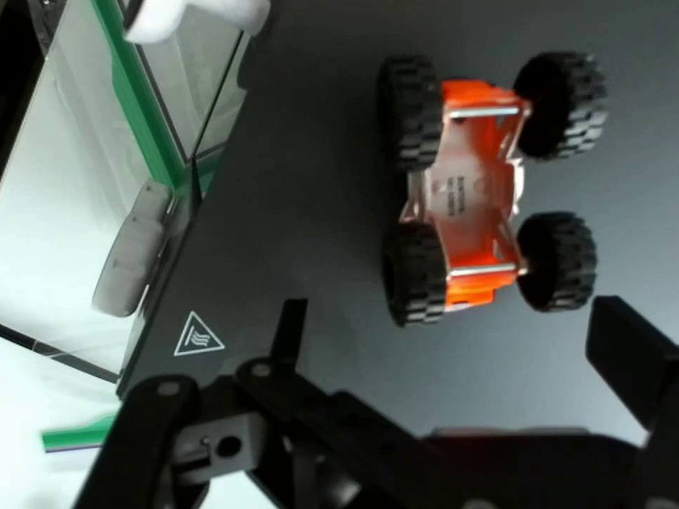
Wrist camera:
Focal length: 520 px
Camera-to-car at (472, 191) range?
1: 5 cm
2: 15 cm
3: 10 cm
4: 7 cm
2

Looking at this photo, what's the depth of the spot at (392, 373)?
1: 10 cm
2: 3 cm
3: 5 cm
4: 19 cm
4

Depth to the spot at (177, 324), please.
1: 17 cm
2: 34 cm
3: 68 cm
1

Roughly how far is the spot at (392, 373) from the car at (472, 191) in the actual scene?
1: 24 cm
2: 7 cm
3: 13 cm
2

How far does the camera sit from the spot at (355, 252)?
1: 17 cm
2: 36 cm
1

